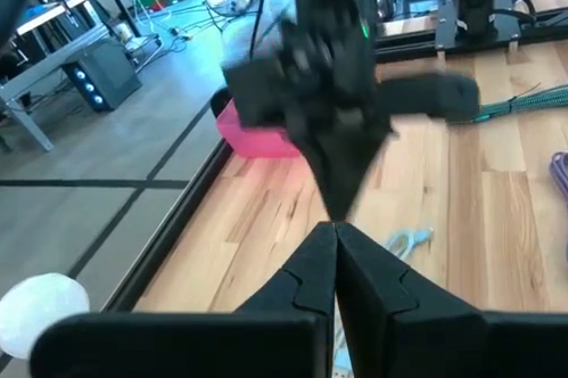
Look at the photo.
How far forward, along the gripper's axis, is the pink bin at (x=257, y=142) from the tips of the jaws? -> Approx. 42.7 cm.
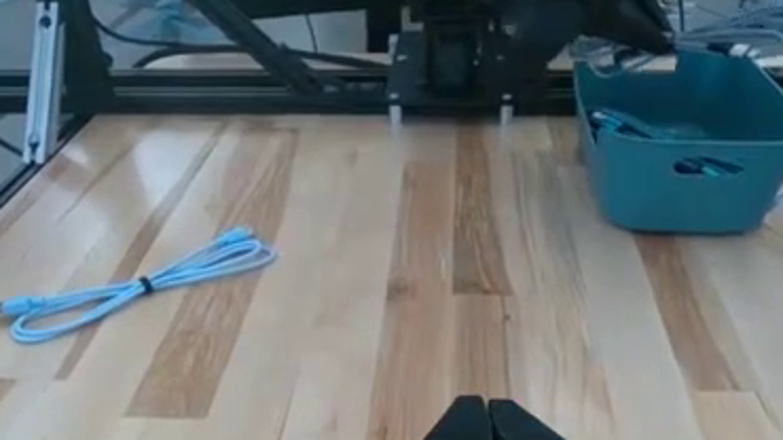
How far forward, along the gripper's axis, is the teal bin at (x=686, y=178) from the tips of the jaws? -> Approx. 37.3 cm.
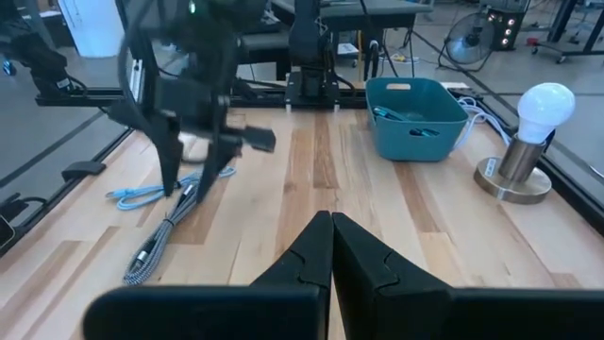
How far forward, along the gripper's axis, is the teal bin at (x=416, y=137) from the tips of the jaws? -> Approx. 37.1 cm.
